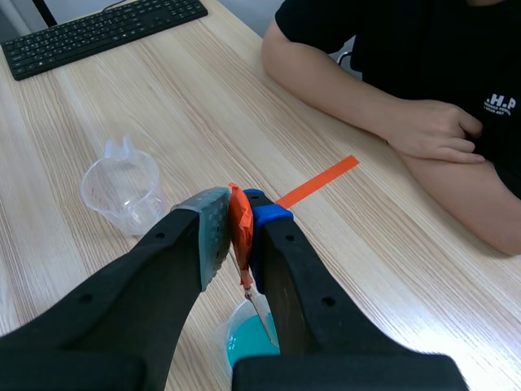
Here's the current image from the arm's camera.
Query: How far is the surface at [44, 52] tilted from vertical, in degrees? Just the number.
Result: 87
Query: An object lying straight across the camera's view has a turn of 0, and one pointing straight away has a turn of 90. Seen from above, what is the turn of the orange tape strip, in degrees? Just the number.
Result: 34
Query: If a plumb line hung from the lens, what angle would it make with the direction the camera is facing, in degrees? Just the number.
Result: 30
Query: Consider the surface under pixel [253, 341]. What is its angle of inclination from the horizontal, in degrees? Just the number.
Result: 6
